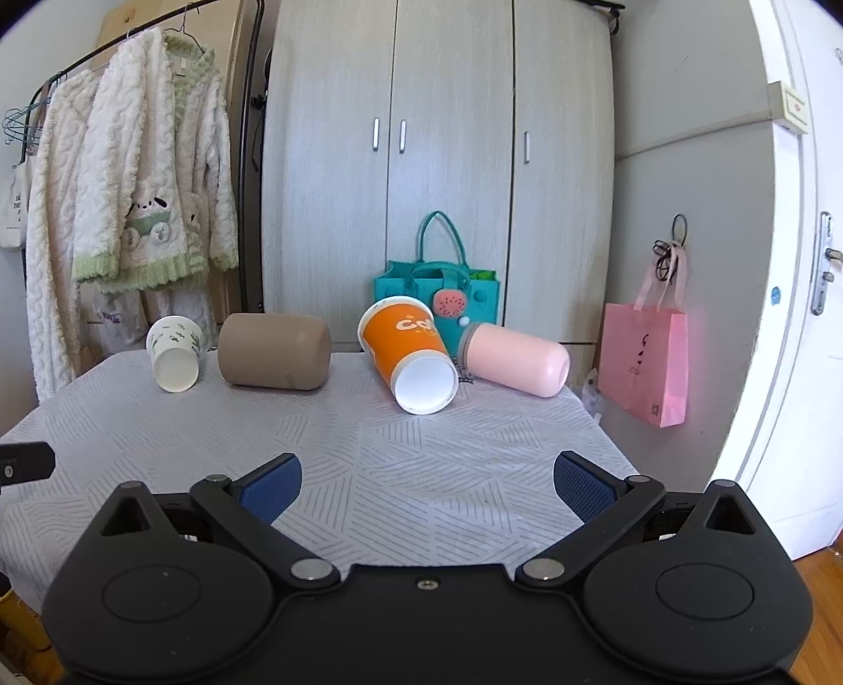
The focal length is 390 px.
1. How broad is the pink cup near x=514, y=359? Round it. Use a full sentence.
The real width of the pink cup near x=514, y=359 is roughly 0.06 metres.
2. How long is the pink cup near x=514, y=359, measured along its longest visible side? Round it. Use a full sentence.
The object referred to as the pink cup near x=514, y=359 is roughly 0.12 metres long.
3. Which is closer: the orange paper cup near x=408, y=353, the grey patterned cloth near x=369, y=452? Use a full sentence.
Of the orange paper cup near x=408, y=353 and the grey patterned cloth near x=369, y=452, the camera is closer to the grey patterned cloth.
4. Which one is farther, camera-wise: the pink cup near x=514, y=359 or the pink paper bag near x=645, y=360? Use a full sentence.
In this photo, of the pink cup near x=514, y=359 and the pink paper bag near x=645, y=360, the more distant one is the pink paper bag.
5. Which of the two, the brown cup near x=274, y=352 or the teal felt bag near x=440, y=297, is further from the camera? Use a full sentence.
Checking the brown cup near x=274, y=352 against the teal felt bag near x=440, y=297, the farther from the camera turns out to be the teal felt bag.
